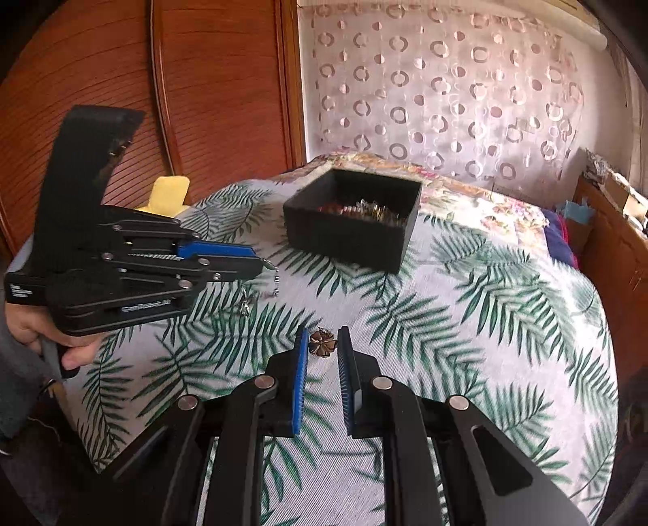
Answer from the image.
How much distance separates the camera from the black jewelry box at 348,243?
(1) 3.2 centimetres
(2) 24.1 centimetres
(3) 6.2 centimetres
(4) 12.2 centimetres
(2) 24.1 centimetres
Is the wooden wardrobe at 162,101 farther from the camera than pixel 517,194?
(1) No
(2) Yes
(1) No
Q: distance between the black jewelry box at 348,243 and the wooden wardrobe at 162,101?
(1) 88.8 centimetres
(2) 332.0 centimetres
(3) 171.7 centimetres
(1) 88.8 centimetres
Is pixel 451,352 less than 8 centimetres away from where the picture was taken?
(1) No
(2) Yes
(1) No
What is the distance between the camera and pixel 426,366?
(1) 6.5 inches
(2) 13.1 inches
(1) 6.5 inches
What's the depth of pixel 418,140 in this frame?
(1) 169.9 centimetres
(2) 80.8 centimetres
(1) 169.9 centimetres
